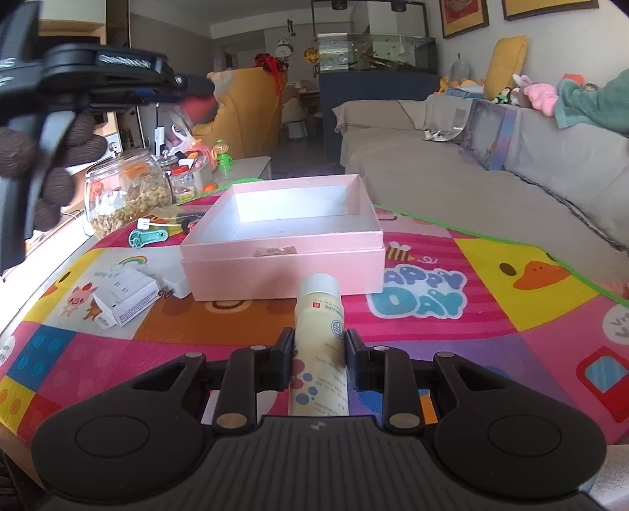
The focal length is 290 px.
> Let me know the depth of the cream bottle at <320, 346>.
121 millimetres
> How far off is the pink box at <283, 252> from whoever took this picture?
270 millimetres
> What is the distance between the camera and pixel <282, 84>?
1878 millimetres
> What's the distance from my viewpoint to pixel <179, 87>?
157 millimetres
> Is pixel <315, 125> in excess of 2000 millimetres from the lens? True or false?
True
> Find which of pixel <203, 61> and pixel <300, 360> lies farther from the camera.
Pixel <203, 61>
